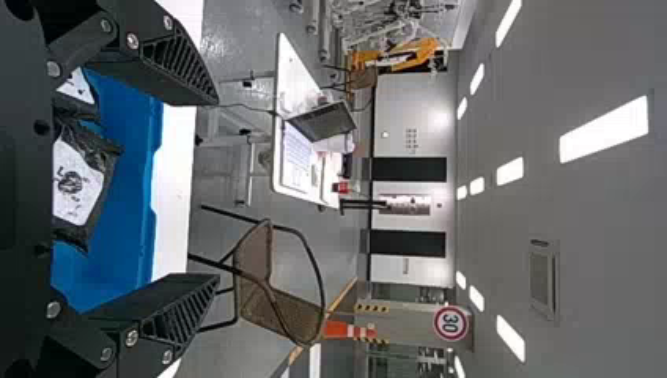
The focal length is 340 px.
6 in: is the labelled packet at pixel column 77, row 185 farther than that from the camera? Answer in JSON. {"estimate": true}
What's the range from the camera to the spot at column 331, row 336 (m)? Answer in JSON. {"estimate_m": 4.536}
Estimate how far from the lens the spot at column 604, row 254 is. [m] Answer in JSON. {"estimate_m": 2.701}
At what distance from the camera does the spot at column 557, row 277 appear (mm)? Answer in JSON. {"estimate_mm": 3492}
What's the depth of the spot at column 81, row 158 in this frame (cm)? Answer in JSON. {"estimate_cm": 34.4}
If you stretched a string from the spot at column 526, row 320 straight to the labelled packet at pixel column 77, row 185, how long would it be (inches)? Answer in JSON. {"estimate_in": 199.0}
